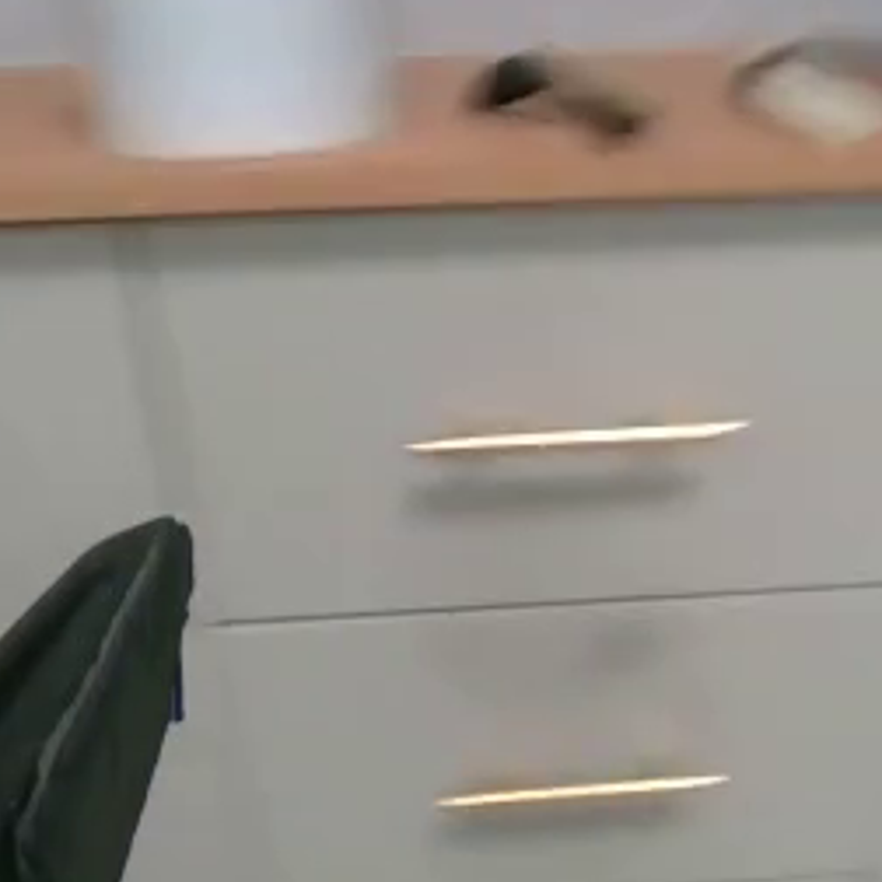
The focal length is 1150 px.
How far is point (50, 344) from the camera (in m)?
0.556
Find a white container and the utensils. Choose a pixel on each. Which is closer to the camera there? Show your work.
White container: pixel (232, 40), depth ≈ 50.9 cm
Utensils: pixel (561, 92), depth ≈ 63.8 cm
Compare the depths: 50.9 < 63.8
Answer: white container
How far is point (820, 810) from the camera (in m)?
0.793
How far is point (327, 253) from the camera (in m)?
0.549
